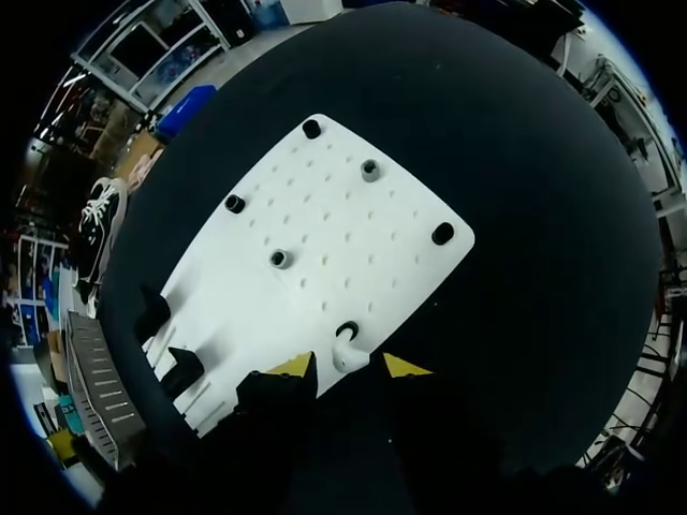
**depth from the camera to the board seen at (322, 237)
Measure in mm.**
142 millimetres.

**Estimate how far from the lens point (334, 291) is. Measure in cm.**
13.7 centimetres.

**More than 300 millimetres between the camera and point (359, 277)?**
No.

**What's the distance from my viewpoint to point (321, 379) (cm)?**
13.3 centimetres.

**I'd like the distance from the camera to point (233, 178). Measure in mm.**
168 millimetres.

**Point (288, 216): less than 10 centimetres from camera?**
No.

